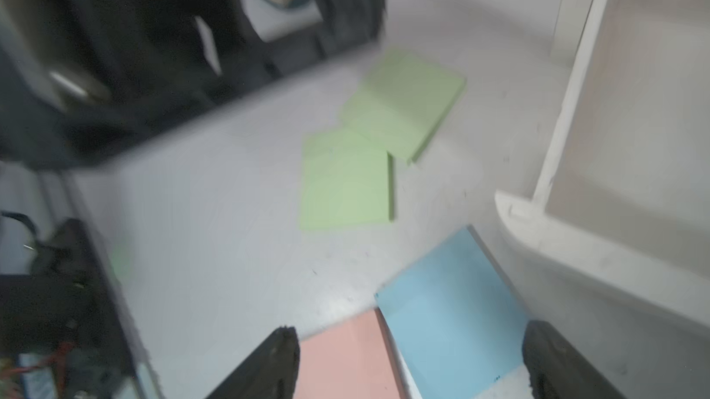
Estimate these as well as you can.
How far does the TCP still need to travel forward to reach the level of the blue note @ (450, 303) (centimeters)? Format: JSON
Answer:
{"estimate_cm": 6.8}
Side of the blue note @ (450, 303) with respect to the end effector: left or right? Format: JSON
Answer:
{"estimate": "right"}
